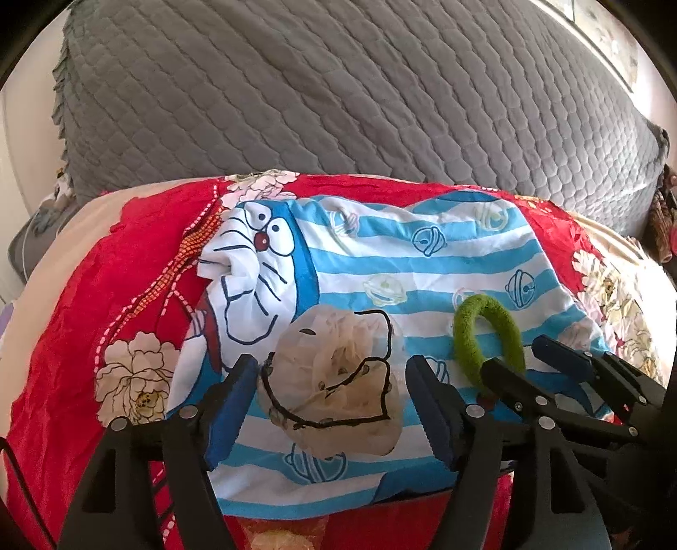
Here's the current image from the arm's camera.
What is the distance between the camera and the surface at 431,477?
9.6 cm

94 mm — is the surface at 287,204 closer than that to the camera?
no

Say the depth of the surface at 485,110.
34.4 cm

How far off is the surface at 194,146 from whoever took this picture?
36.1 cm

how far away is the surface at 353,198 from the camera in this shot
32.0 cm

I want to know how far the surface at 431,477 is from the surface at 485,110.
55.0 cm

